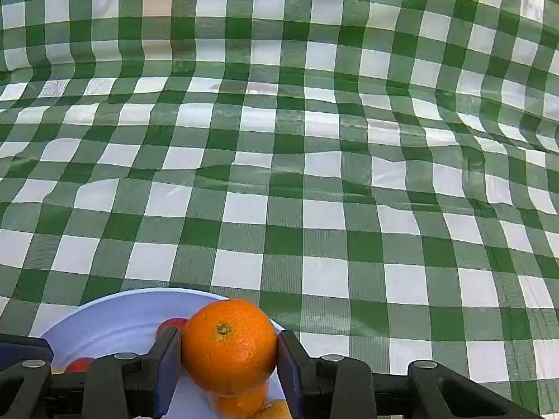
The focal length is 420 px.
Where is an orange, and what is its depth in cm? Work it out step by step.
Pixel: (228, 343)
Edge pixels: (228, 300), (228, 395)
Apparent size = 395 - 300 = 95 px
Physical size ≈ 3.3 cm
Distance = focal length · physical size / apparent size = 420 · 3.3 / 95 = 14.6 cm
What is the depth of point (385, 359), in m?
0.254
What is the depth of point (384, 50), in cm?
41.1
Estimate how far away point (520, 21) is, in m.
0.344
